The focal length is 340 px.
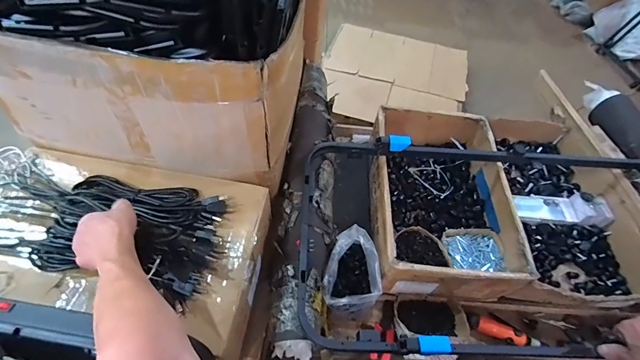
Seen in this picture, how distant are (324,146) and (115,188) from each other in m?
0.479

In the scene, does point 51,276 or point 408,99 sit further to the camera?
point 408,99

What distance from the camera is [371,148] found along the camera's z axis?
0.877 m

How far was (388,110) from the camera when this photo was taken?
1047mm

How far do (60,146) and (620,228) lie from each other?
1.413 m

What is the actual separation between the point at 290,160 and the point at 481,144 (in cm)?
59.8

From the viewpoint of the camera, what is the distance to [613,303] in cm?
78.4

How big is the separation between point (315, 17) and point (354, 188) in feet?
1.734

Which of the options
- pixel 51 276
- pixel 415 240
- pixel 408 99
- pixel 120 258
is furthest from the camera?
pixel 408 99

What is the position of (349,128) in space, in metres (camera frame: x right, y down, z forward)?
(0.109, -0.190, 1.242)

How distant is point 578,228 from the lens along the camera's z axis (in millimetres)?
956

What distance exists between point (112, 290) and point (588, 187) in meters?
1.237

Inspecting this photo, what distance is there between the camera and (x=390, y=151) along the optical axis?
867 mm

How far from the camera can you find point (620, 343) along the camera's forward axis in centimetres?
56.8

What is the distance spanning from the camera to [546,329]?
0.893 meters

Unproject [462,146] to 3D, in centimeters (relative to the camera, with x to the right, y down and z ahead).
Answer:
(47.2, -11.0, 111.7)

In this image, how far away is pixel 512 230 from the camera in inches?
33.32

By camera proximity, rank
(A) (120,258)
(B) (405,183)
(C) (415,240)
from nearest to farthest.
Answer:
(A) (120,258)
(C) (415,240)
(B) (405,183)

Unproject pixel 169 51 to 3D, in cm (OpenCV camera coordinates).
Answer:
(-24.8, -21.1, 55.4)

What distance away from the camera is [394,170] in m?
1.076

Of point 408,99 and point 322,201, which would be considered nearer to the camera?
point 322,201

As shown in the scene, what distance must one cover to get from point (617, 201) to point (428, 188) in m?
0.501
